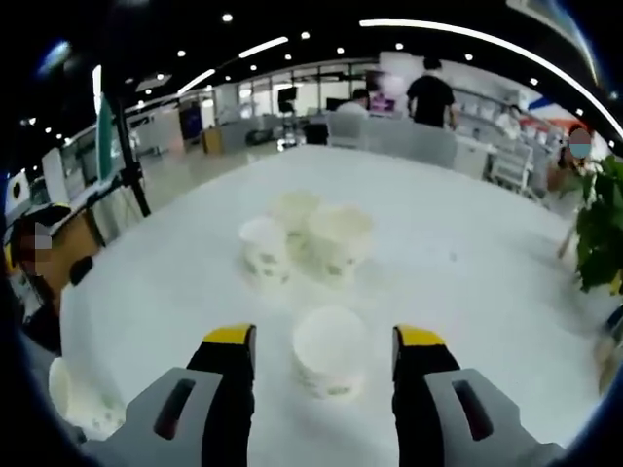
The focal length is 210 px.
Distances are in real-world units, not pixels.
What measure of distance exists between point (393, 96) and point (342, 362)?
3.148 m

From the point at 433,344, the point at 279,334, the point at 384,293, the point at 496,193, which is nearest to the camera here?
the point at 433,344

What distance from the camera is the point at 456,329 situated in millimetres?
190

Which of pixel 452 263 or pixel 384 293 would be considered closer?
pixel 384 293

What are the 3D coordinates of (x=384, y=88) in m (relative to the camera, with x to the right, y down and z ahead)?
(0.859, -2.055, 2.215)

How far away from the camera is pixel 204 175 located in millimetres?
3435

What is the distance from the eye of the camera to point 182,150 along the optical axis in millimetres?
4865

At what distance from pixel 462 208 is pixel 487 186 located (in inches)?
13.75

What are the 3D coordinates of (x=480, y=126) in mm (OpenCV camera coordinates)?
(3326, -2325, 2939)

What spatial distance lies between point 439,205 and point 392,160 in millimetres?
397

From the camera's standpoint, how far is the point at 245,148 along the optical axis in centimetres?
495.9

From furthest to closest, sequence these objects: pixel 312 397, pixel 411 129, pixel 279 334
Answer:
pixel 411 129
pixel 279 334
pixel 312 397

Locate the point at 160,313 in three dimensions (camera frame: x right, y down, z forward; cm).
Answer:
(-22.5, 10.6, 20.6)

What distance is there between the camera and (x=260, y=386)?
0.152 meters

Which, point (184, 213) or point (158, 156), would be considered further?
point (158, 156)

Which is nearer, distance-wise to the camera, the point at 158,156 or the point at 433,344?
the point at 433,344

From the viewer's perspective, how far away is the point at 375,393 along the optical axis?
0.146m

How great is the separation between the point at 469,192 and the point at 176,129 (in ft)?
23.061

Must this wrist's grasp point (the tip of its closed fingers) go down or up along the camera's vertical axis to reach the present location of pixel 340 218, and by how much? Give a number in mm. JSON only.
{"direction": "up", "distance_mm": 77}

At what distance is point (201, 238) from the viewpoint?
34.8 cm

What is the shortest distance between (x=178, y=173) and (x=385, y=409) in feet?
17.275

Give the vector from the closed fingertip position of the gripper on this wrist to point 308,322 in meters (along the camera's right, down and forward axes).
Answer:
(-0.021, 0.001, 0.001)

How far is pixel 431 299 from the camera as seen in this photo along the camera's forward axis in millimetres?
232

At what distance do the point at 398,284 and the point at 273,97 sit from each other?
20.814 ft

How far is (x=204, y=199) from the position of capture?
19.50 inches

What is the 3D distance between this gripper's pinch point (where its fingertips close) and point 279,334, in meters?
0.107

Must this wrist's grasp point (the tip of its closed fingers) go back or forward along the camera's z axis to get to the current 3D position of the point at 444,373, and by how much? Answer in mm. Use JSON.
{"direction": "back", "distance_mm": 71}
